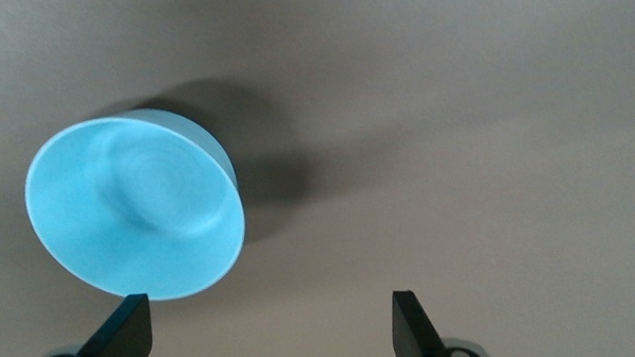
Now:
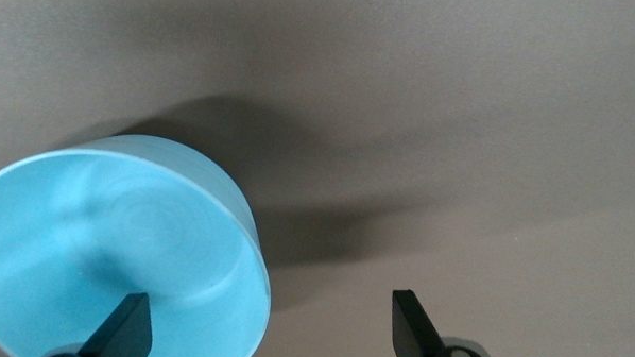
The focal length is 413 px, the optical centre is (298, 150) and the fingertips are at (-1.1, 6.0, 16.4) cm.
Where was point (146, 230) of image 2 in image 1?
[154, 180]
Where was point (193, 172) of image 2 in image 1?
[191, 134]
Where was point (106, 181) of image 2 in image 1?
[126, 142]
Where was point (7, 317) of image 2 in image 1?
[63, 246]
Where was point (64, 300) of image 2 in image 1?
[97, 233]
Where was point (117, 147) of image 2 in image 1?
[134, 116]
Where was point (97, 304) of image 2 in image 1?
[120, 237]
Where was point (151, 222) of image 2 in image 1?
[158, 174]
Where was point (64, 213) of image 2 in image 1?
[95, 167]
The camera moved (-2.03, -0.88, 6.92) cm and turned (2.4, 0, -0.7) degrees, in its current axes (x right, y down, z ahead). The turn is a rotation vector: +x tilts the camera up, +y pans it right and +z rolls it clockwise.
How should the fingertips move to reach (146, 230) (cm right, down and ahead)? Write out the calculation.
Match in image 1: (154, 180)
Lens distortion: small
With the camera's turn undone = (154, 180) rotated by (-2.4, 0, 0.7) degrees = (153, 196)
Parallax in y = 196 - 230 = -34 px
Pixels from centre = 196 - 150 = 46 px
Depth = (focal length * move down - pixels from centre * move ahead) / parallax = (413 * (-0.88) - 46 * 6.92) / (-34) = (-363.44 - 318.32) / (-34) = -681.76 / (-34) = 20.1 cm
Right of the camera = (x - centre x) * depth / focal length = (146 - 298) * 20.1 / 413 = -7.4 cm
Down from the camera = (y - centre y) * depth / focal length = (230 - 150) * 20.1 / 413 = 3.9 cm
Offset = (right, down, depth) - fingertips = (-7.4, 3.9, 20.1) - (-1.1, 6.0, 16.4) = (-6.3, -2.1, 3.7) cm
Between the fingers? no
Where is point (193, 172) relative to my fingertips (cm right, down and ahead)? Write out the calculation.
Match in image 1: (191, 134)
Lens distortion: small
With the camera's turn undone = (191, 134) rotated by (-2.4, 0, 0.7) degrees = (191, 150)
Parallax in y = 150 - 172 = -22 px
Pixels from centre = 150 - 150 = 0 px
Depth = (focal length * move down - pixels from centre * move ahead) / parallax = (413 * (-0.88) - 0 * 6.92) / (-22) = (-363.44 - 0) / (-22) = -363.44 / (-22) = 16.5 cm
Right of the camera = (x - centre x) * depth / focal length = (193 - 298) * 16.5 / 413 = -4.2 cm
Down from the camera = (y - centre y) * depth / focal length = (172 - 150) * 16.5 / 413 = 0.9 cm
Offset = (right, down, depth) - fingertips = (-4.2, 0.9, 16.5) - (-1.1, 6.0, 16.4) = (-3.1, -5.1, 0.1) cm
Between the fingers? no
